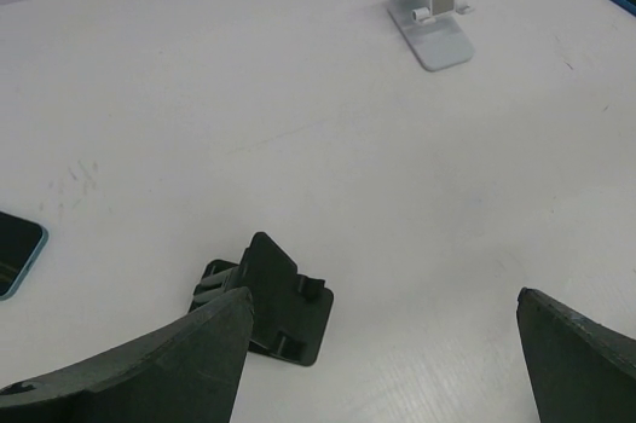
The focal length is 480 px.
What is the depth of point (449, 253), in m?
0.46
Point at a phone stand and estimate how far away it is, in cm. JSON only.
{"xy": [423, 6], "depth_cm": 50.5}
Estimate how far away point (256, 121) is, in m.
0.48
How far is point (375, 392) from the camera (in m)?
0.40
